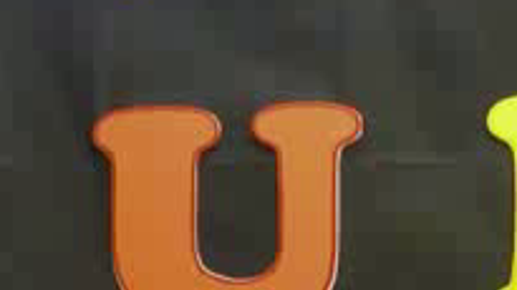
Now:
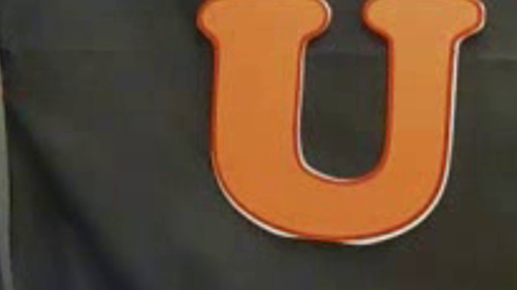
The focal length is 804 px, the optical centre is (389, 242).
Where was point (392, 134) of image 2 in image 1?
[284, 235]
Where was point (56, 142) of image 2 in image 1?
out of view
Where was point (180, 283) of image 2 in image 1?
out of view
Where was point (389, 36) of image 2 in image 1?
[276, 146]
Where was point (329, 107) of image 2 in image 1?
[224, 213]
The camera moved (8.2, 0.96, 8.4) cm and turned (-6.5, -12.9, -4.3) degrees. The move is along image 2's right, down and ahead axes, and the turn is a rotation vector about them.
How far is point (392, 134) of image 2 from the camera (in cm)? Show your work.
Match in image 1: (284, 235)
Lens distortion: too large to triangulate
Depth by eye: about 82.2 cm
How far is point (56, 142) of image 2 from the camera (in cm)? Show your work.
Match in image 1: out of view, so can't triangulate
Depth by eye: about 90.2 cm
